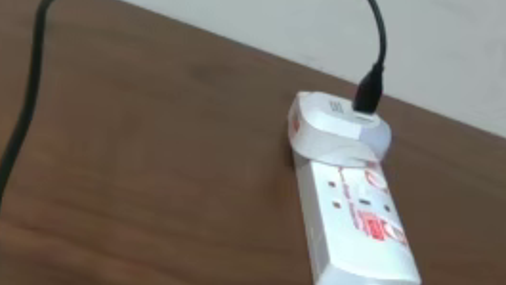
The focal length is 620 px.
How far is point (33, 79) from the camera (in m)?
0.438
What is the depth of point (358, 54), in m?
0.634
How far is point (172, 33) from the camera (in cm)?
58.6
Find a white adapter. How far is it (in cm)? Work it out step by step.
Pixel: (338, 136)
Opposite edges: (289, 119), (387, 144)
Span in the image = √((387 − 289)² + (144 − 119)²) = 101 px
True span ≈ 7.1 cm
Depth = focal length × true span ÷ span in the image = 620 × 7.1 ÷ 101 = 43.6 cm
